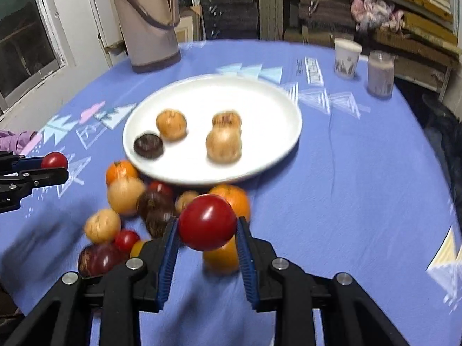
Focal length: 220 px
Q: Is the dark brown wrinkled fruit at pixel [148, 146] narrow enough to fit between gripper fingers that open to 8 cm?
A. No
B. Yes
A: B
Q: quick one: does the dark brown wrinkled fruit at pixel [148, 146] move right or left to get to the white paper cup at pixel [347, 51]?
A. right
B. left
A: A
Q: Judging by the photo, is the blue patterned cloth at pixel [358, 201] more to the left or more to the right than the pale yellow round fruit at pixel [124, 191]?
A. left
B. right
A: B
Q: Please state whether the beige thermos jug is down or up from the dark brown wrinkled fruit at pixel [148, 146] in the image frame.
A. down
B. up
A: B
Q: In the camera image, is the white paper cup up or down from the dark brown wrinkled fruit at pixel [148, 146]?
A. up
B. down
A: A
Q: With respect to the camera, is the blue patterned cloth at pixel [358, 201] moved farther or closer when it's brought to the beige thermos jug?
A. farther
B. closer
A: A
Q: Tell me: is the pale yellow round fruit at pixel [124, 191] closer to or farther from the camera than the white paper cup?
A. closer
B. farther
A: A
